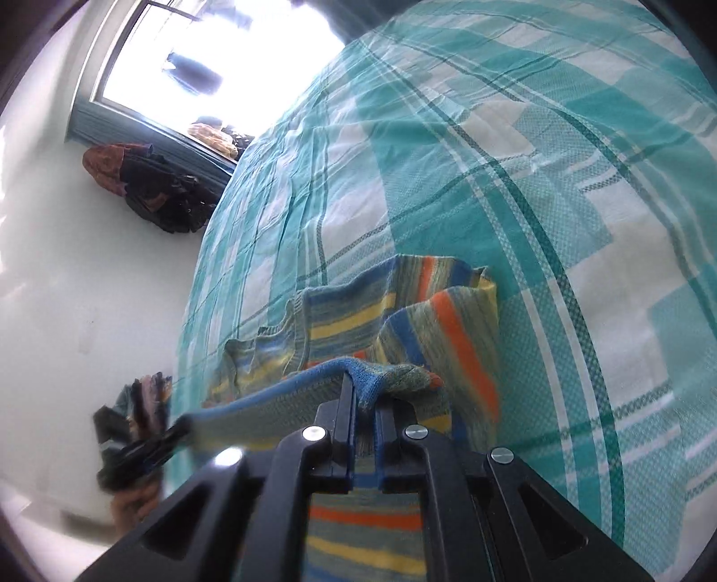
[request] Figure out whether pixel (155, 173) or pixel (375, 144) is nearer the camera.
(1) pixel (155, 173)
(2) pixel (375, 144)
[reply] (2) pixel (375, 144)
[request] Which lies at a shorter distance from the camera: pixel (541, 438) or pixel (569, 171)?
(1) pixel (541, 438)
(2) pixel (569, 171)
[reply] (1) pixel (541, 438)
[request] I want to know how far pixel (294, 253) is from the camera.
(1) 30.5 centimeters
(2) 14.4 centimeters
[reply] (1) 30.5 centimeters
